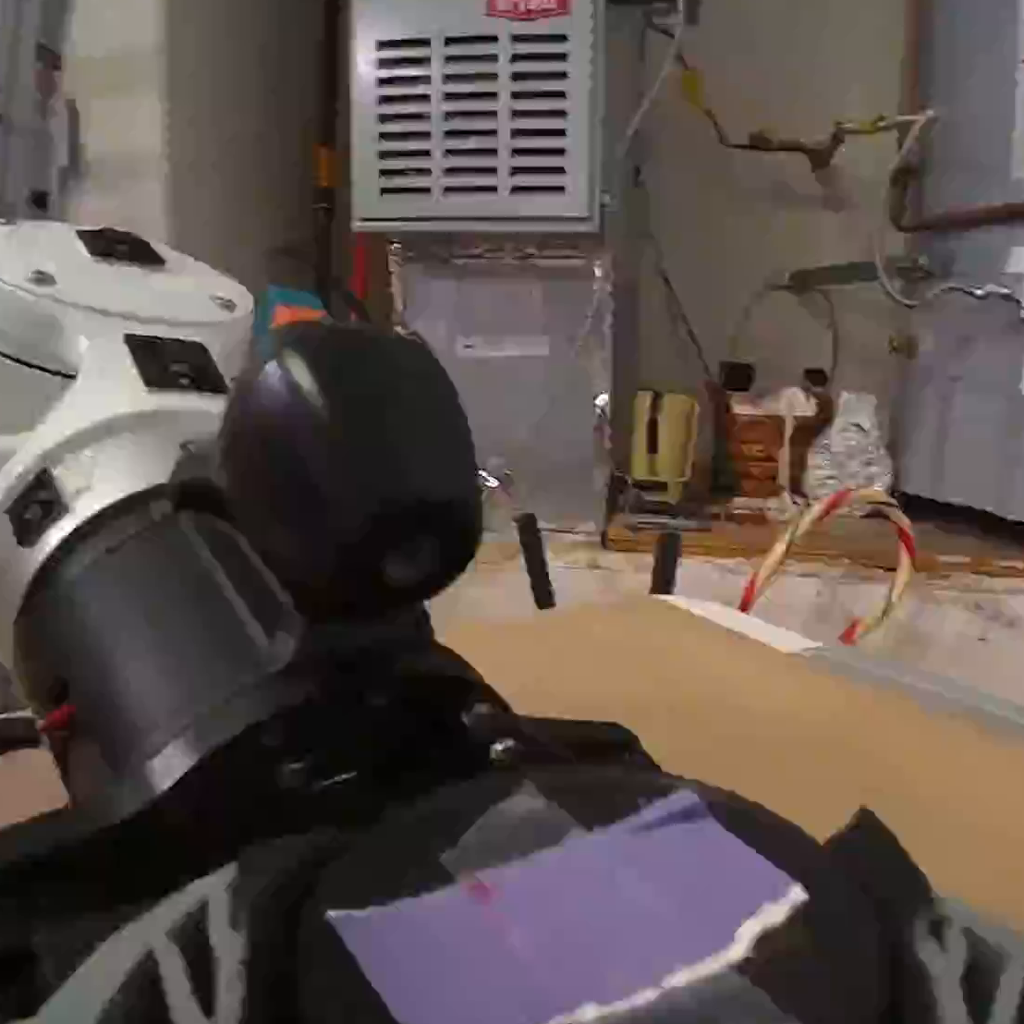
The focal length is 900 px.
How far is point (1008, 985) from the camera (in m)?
0.088
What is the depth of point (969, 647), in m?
1.309
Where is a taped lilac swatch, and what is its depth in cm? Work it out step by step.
Location: (566, 932)
Opposite edges: (380, 997), (771, 861)
Apparent size = √((771 - 380)² + (997 - 861)²) = 414 px
Actual size ≈ 4.7 cm
Distance = focal length · actual size / apparent size = 900 · 4.7 / 414 = 10.2 cm
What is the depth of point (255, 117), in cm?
142.4
